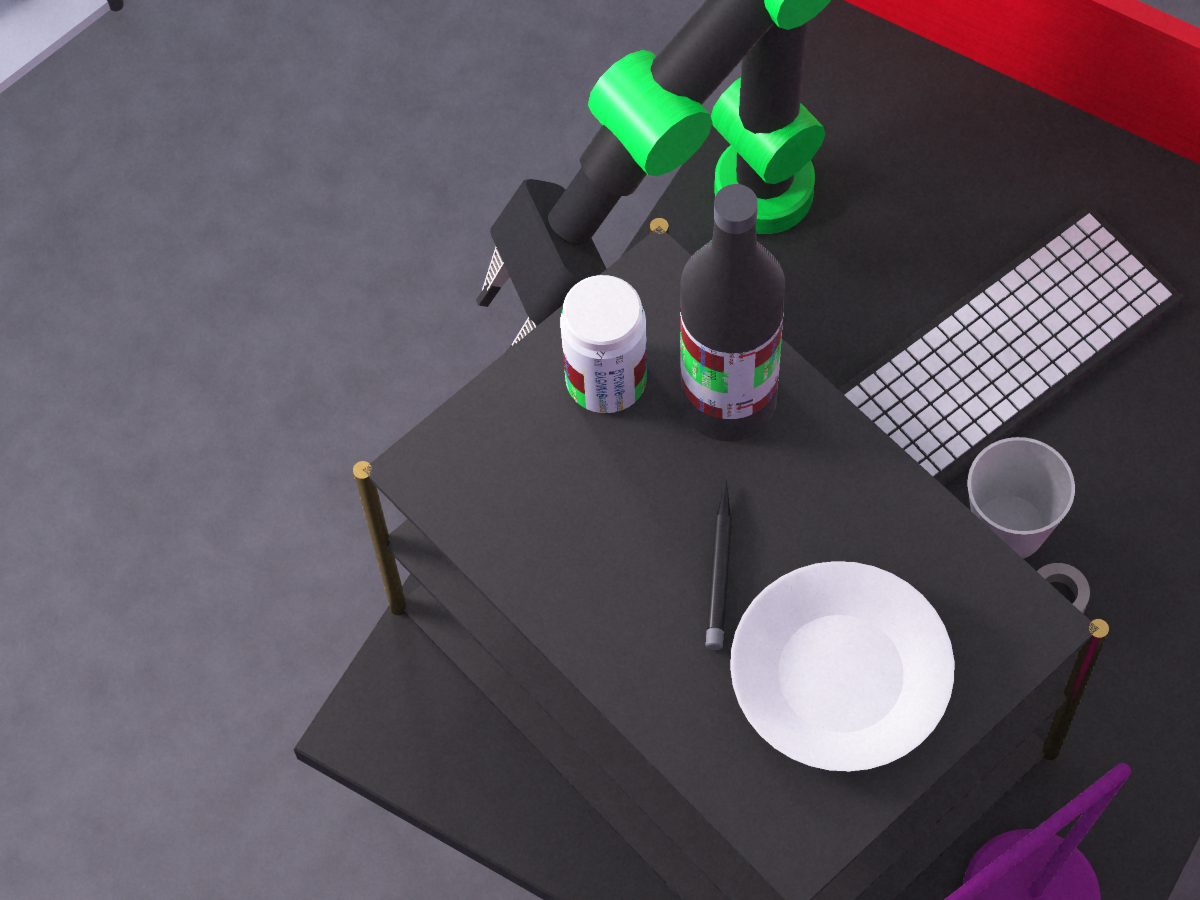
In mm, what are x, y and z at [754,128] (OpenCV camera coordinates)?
(138, -287, 2330)

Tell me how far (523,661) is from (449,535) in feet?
0.518

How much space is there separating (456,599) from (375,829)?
820mm

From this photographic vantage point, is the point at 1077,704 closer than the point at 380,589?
Yes

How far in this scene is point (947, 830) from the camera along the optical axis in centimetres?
219.7

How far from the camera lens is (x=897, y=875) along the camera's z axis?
2.182 m

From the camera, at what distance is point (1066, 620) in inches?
77.71

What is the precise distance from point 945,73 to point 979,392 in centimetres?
35.3

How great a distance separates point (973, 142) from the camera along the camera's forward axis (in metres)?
2.494

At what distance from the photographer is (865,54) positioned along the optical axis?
8.333 ft

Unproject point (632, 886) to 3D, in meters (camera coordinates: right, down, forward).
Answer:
(0.027, 0.367, 2.192)

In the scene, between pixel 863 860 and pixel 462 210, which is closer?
pixel 863 860

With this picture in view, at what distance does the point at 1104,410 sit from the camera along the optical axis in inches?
93.25

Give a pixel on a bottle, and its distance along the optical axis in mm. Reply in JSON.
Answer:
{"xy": [731, 324], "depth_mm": 1874}

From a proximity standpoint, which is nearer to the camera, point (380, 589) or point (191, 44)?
point (380, 589)

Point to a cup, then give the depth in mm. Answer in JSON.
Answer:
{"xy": [1020, 491], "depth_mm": 2322}

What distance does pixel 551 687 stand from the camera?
2.112 m

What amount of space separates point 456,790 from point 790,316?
1.787 feet

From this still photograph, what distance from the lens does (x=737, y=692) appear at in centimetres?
193.3
